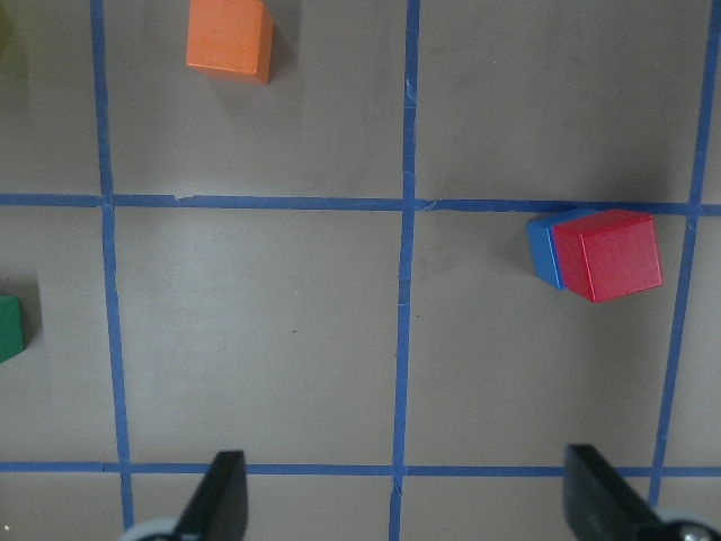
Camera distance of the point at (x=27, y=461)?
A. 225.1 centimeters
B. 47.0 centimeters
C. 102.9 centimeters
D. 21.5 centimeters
B
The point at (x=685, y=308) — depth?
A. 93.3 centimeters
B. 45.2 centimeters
B
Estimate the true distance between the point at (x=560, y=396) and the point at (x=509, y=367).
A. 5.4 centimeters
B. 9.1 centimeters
A
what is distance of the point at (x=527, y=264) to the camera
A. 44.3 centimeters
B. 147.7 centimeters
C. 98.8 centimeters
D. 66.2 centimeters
A
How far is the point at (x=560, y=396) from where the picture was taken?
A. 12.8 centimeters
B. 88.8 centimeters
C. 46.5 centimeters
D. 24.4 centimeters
C
